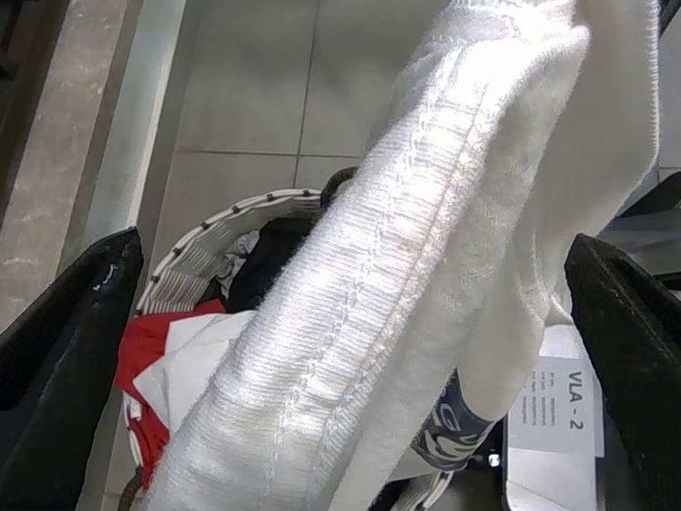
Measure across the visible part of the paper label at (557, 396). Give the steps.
Real span ~ 9.6 cm
Endpoints: (554, 451), (560, 359)
Span in pixels = sqrt((560 - 554)**2 + (451 - 359)**2) = 92 px
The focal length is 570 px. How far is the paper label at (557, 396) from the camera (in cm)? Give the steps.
Depth = focal length * real span / span in pixels = 570 * 9.6 / 92 = 59.5 cm
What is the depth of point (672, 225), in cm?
65.0
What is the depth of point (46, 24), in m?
0.776
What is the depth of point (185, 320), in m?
0.537
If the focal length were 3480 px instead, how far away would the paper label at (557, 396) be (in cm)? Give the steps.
Depth = focal length * real span / span in pixels = 3480 * 9.6 / 92 = 363.1 cm
